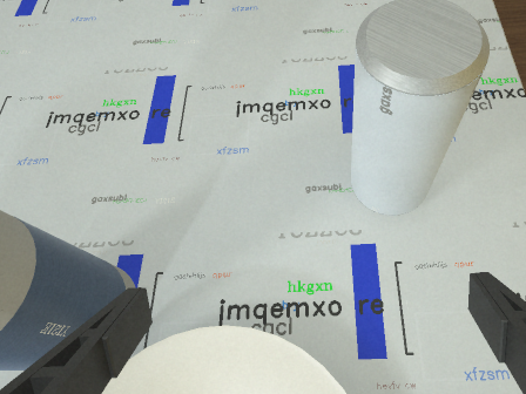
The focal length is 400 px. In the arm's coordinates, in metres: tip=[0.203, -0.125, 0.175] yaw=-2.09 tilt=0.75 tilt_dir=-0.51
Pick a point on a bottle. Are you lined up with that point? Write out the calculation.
Bottle: at (14, 289)
Going straight down, the gripper lands at: (323, 331)
Error right in the image ≈ -0.113 m
Error up in the image ≈ 0.010 m
Image right, in the arm's axes = (cos(yaw), sin(yaw)) = (cos(-2.09), sin(-2.09)) = (-0.496, -0.868)
Image up, in the arm's axes = (-sin(yaw), cos(yaw)) = (0.868, -0.496)
Move = error right × image right + error up × image up = -0.113 × (-0.496, -0.868) + 0.010 × (0.868, -0.496) = (0.065, 0.093) m
Target = tip + move = (0.203, -0.125) + (0.065, 0.093) = (0.268, -0.032) m
Length of the move = √(0.065² + 0.093²) = 0.113 m
Lined up (within 0.02 m)? 0.113 ≥ 0.02, so no
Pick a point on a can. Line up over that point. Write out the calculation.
Can: at (410, 96)
Going straight down, the gripper lands at: (323, 331)
Error right in the image ≈ 0.042 m
Error up in the image ≈ 0.069 m
Image right, in the arm's axes = (cos(yaw), sin(yaw)) = (cos(-2.09), sin(-2.09)) = (-0.496, -0.868)
Image up, in the arm's axes = (-sin(yaw), cos(yaw)) = (0.868, -0.496)
Move = error right × image right + error up × image up = 0.042 × (-0.496, -0.868) + 0.069 × (0.868, -0.496) = (0.039, -0.071) m
Target = tip + move = (0.203, -0.125) + (0.039, -0.071) = (0.242, -0.196) m
Length of the move = √(0.039² + (-0.071)²) = 0.081 m
Lined up already (within 0.02 m)? 0.081 ≥ 0.02, so no
